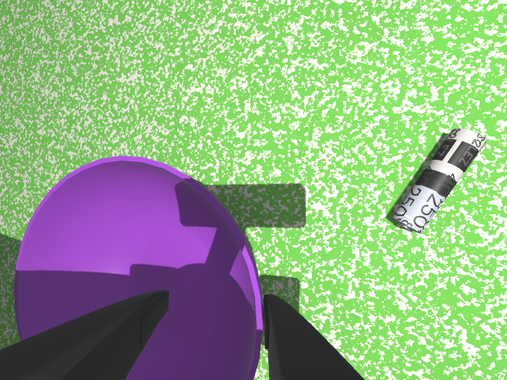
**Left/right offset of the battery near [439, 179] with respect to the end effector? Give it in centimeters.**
right 13cm

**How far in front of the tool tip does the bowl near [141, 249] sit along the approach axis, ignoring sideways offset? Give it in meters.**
0.07m

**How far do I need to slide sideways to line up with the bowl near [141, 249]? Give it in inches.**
left 3in

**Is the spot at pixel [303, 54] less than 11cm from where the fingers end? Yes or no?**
no

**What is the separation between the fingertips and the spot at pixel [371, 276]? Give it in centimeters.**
11cm

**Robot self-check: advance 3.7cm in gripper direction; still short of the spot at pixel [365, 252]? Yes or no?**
no

